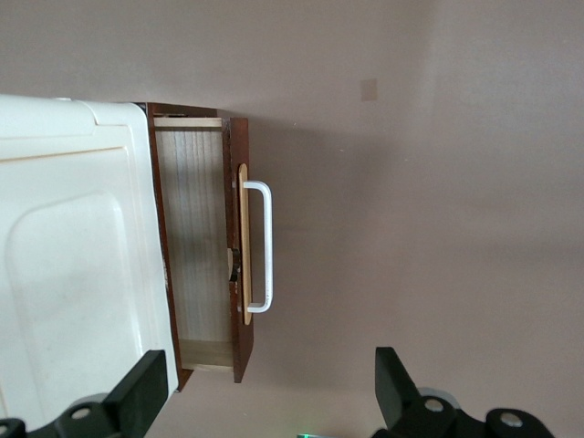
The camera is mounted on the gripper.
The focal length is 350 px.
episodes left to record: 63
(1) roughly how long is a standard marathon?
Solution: about 42 km
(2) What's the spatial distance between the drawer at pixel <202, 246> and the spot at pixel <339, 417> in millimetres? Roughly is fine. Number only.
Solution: 479
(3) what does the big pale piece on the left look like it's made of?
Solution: white plastic, by the look of it
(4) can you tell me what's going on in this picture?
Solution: a robot gripper's black fingers are near a small brown drawer that's been pulled open, with a white top beside it and a plain pinkish-beige surface behind.
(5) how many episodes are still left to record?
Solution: there are 63 episodes left to record.
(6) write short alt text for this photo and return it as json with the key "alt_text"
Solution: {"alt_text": "an open wooden drawer with a white handle, seen between two black gripper fingers"}
